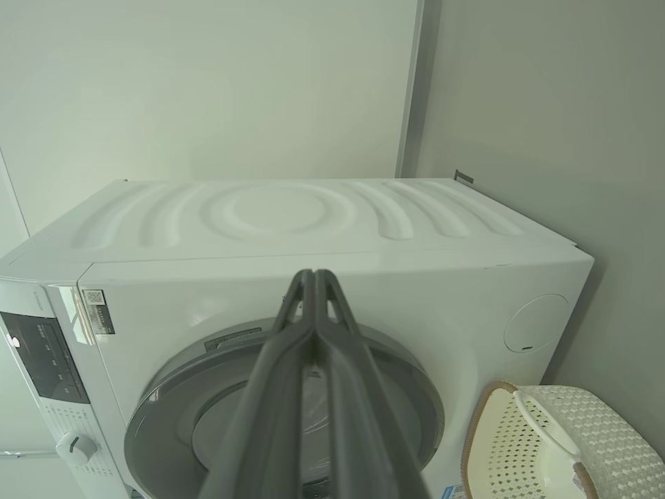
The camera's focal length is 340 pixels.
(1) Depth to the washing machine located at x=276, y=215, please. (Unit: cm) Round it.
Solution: Somewhere near 62 cm.
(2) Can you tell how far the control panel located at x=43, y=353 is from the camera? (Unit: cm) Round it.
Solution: Around 43 cm.
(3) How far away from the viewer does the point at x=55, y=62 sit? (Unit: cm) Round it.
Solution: Depth: 84 cm.
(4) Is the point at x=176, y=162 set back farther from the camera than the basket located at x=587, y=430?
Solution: yes
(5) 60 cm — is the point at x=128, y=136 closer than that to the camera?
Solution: no
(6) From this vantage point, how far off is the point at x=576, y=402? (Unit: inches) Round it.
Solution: The point at x=576, y=402 sits about 19 in away.
